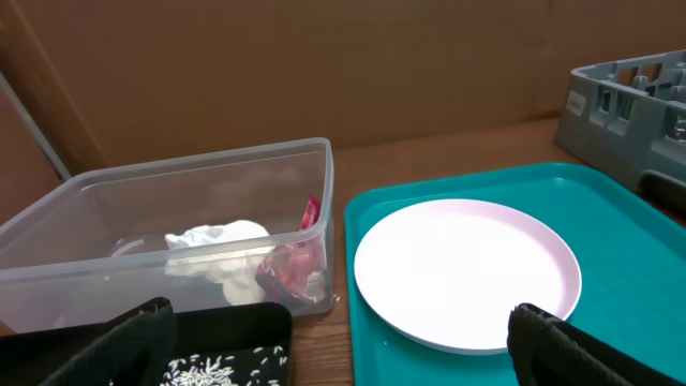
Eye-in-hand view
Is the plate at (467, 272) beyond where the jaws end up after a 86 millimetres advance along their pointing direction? yep
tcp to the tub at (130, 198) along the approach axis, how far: Around 310 millimetres forward.
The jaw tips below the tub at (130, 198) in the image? Yep.
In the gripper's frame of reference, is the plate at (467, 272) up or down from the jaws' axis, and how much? You'd move 131 millimetres down.
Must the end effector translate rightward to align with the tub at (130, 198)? nope
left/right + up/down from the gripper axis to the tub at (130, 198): The gripper should go 265 millimetres to the left and 122 millimetres down.
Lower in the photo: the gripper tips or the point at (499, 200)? In the photo, the gripper tips appear lower than the point at (499, 200).
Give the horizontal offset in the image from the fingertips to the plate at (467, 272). Best guess: 112 millimetres to the right.
